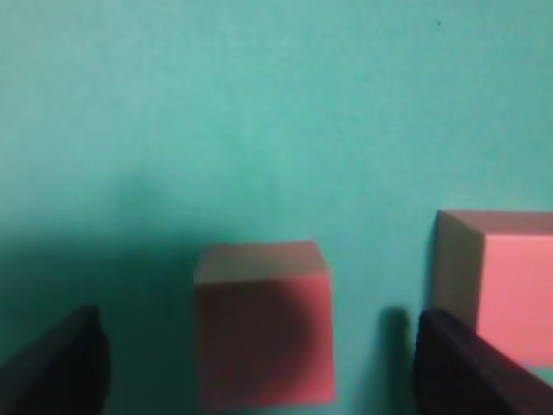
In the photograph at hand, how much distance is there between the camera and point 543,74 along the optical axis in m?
0.14

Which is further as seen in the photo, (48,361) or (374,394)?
(374,394)

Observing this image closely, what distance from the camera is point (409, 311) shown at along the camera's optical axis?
0.15 m

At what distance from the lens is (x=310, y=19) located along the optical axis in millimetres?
134

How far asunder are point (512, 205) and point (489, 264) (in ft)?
0.12

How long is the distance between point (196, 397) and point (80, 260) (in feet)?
0.17

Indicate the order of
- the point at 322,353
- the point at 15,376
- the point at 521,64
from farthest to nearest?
the point at 521,64 > the point at 322,353 > the point at 15,376

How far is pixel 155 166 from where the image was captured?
13.9 centimetres

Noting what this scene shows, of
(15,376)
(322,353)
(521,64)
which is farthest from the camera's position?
(521,64)

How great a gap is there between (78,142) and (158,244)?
0.04 metres

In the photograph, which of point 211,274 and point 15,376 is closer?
point 15,376

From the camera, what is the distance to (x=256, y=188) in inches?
5.54

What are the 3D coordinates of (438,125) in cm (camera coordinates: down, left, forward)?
(-2.2, -4.3, 13.9)

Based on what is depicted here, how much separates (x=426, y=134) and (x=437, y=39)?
2.5 cm

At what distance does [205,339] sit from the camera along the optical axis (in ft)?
0.38

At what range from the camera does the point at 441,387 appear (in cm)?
9.1

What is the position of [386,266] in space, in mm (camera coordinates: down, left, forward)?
(16, -30, 145)

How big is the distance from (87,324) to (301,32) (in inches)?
3.44

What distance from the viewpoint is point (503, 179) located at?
142 millimetres

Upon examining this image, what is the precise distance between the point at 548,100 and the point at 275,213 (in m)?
0.08

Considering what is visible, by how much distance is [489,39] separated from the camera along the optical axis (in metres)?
0.14

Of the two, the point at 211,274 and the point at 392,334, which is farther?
the point at 392,334

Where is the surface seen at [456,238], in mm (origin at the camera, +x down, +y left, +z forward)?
(7, -44, 129)
